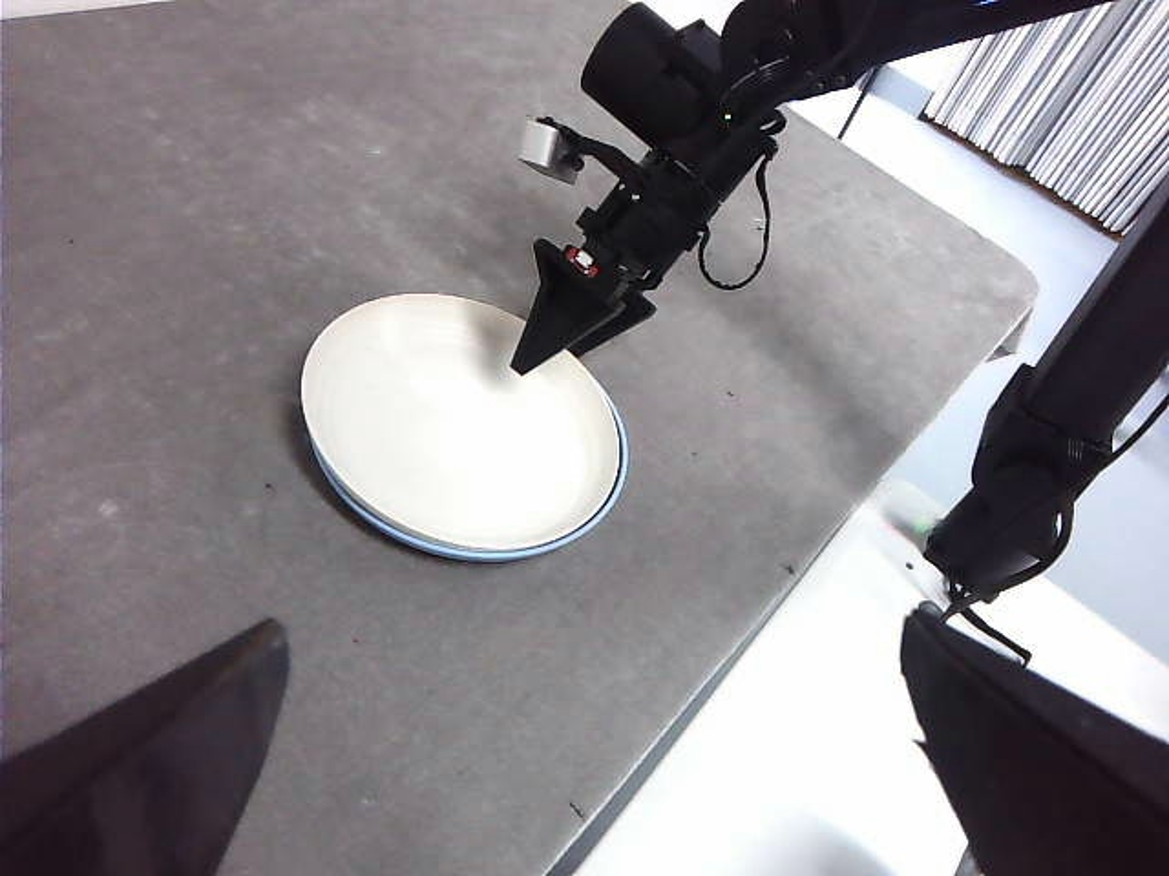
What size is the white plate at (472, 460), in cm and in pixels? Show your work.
Actual size ≈ 20.3 cm
Edges: (322, 335), (593, 524)
Size in pixels = √((593 - 322)² + (524 - 335)²) = 330 px
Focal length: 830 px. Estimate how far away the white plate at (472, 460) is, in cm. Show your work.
Distance = focal length · actual size / size in pixels = 830 · 20.3 / 330 = 51.1 cm
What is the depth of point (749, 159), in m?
0.47
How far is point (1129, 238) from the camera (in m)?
0.45
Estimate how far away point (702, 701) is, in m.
0.47
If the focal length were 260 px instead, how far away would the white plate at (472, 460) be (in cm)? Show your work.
Distance = focal length · actual size / size in pixels = 260 · 20.3 / 330 = 16.0 cm
